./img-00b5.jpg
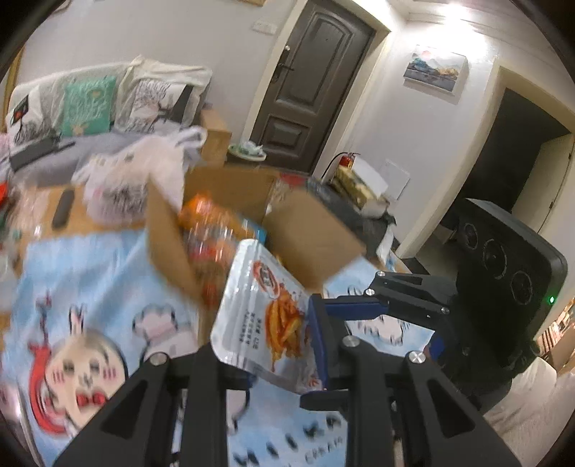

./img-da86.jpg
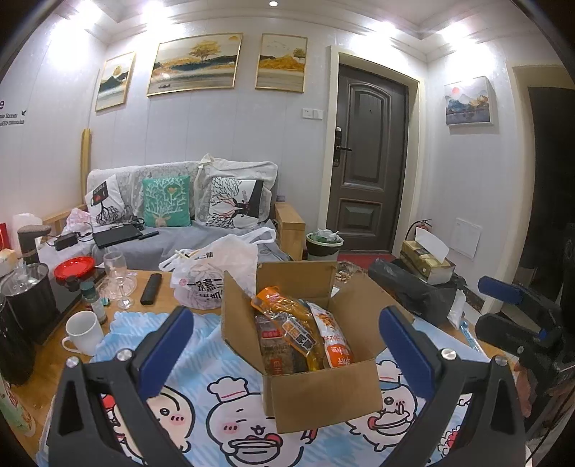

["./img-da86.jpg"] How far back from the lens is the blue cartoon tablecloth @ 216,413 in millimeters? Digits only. 242
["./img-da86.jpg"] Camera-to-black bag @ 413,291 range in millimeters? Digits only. 474
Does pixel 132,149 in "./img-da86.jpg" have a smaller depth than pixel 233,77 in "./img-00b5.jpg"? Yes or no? No.
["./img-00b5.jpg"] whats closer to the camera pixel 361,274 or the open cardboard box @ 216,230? open cardboard box @ 216,230
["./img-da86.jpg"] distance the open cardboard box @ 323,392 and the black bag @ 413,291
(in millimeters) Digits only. 386
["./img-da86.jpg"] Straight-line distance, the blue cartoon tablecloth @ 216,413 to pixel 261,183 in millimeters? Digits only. 1517
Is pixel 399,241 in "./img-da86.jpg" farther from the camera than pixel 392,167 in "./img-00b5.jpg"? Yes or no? Yes.
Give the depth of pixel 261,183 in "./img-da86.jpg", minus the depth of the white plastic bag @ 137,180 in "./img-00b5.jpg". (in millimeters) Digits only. 1289
